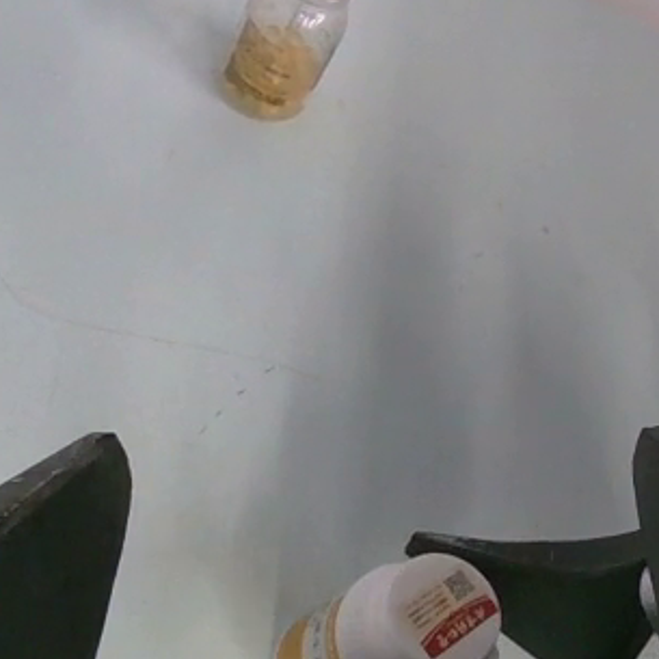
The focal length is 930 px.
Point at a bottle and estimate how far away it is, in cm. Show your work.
Pixel: (297, 20)
Edges: (248, 4), (334, 50)
Apparent size = √((334 − 248)² + (50 − 4)²) = 98 px
Actual size ≈ 4.9 cm
Depth = focal length × actual size / apparent size = 930 × 4.9 / 98 = 46.5 cm
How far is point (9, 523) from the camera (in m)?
0.105
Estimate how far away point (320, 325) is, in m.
0.465
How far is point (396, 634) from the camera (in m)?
0.293
